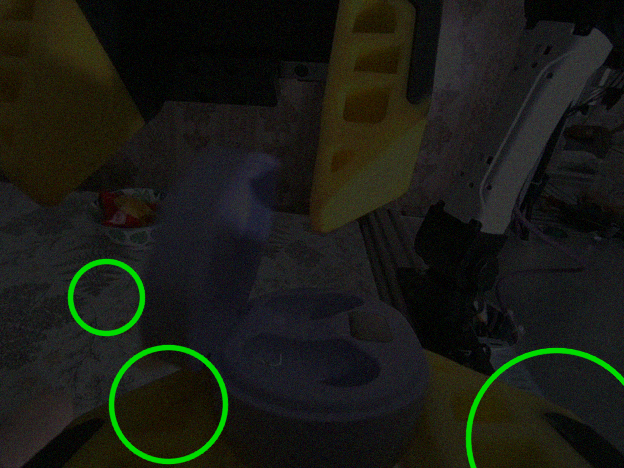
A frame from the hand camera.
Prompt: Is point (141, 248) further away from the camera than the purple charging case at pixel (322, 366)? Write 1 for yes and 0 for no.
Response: 1

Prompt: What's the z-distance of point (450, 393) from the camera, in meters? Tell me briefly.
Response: Point (450, 393) sits 0.067 meters from the camera.

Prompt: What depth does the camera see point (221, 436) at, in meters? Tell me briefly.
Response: The camera sees point (221, 436) at a depth of 0.062 meters.

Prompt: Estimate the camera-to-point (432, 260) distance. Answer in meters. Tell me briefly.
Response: The camera is separated from point (432, 260) by 0.423 meters.

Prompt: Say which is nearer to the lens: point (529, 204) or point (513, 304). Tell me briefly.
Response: Depth-wise, of point (529, 204) and point (513, 304), the nearer is point (513, 304).

